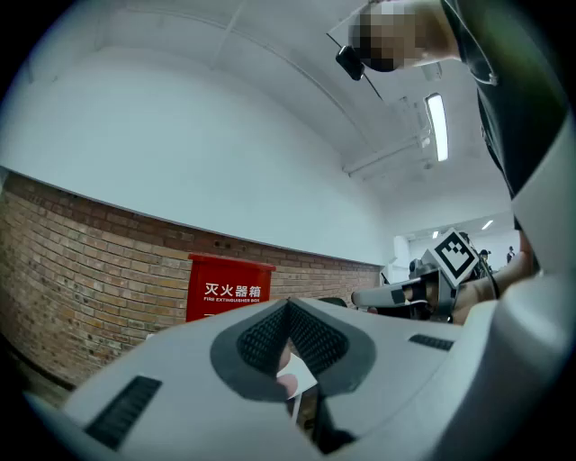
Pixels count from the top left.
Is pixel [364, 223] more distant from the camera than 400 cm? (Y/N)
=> N.
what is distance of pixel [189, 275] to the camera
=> About 70.7 cm from the camera.
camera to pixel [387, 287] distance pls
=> 14.5 cm or so.
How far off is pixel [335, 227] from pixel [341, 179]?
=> Looks like 80.7 cm.
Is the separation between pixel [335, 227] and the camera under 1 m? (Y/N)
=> N.
